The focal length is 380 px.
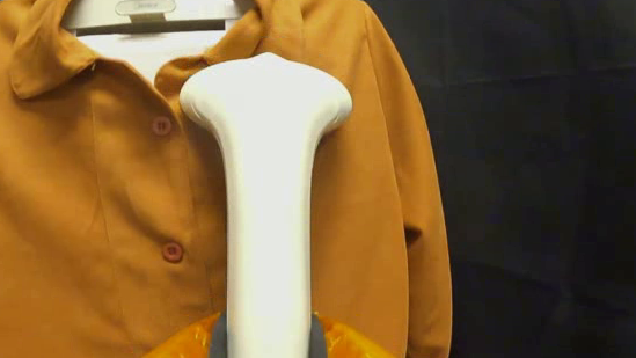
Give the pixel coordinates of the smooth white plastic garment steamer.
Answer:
[265,210]

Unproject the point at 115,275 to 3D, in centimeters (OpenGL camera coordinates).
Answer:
(-14.0, -8.1, -23.2)

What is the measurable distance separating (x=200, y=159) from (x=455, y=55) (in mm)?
671

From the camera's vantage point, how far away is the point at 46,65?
0.207m

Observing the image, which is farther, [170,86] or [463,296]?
[463,296]

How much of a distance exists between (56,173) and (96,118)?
0.178 ft

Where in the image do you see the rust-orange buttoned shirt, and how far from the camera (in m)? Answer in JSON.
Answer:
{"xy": [67, 187], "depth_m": 0.224}

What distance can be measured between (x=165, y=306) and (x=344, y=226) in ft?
0.492

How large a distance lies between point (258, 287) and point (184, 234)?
140mm

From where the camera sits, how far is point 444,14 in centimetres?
74.5

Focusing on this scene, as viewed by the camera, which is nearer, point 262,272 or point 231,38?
point 262,272

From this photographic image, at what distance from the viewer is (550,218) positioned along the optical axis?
533 millimetres

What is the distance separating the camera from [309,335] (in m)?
0.125

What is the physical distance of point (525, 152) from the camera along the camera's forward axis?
58.4cm

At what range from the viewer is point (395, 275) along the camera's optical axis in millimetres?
301

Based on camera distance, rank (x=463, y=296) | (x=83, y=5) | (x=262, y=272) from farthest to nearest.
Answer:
(x=463, y=296) → (x=83, y=5) → (x=262, y=272)

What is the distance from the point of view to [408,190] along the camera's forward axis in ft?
1.022

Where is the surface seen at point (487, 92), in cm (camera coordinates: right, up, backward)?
(32.8, 18.3, -65.9)

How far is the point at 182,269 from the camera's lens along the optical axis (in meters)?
0.248
